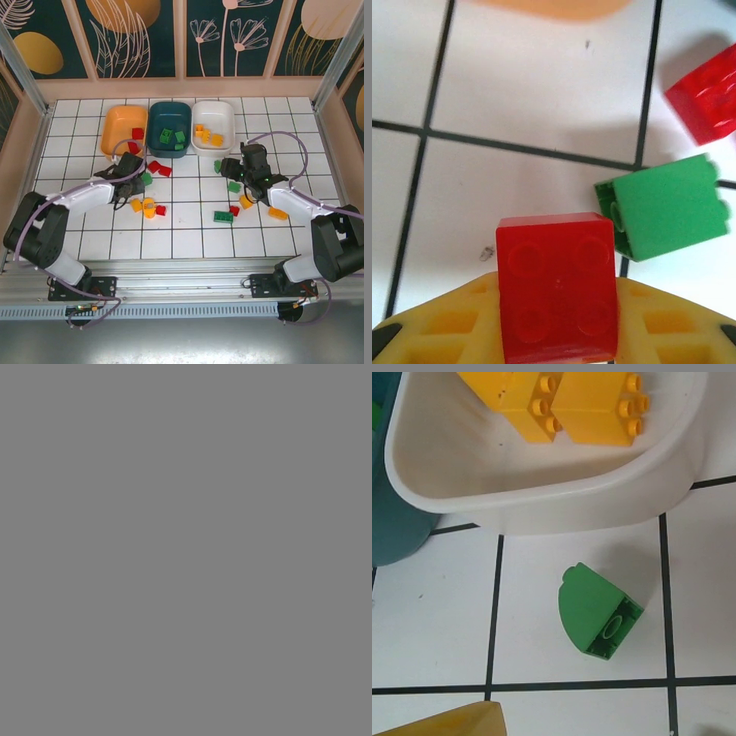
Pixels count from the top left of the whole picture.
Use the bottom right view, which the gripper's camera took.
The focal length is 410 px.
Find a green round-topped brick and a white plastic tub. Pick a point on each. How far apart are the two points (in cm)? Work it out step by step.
Green round-topped brick: pixel (600, 611), depth ≈ 17.7 cm
White plastic tub: pixel (594, 504), depth ≈ 17.9 cm
Offset across the image ≈ 4.6 cm
Depth offset = 17.9 - 17.7 = 0.2 cm
Distance = √(offset across the image² + depth offset²) = √(4.6² + 0.2²) = 4.6 cm
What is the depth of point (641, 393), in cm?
22.3
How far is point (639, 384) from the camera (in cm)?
21.8
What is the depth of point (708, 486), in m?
0.214
